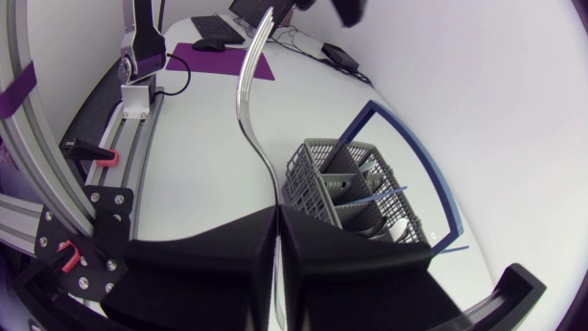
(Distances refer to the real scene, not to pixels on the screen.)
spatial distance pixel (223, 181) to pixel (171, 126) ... 6.8 inches
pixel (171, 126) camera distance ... 15.4 inches
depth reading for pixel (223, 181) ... 14.1 inches
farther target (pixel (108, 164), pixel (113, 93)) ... pixel (113, 93)
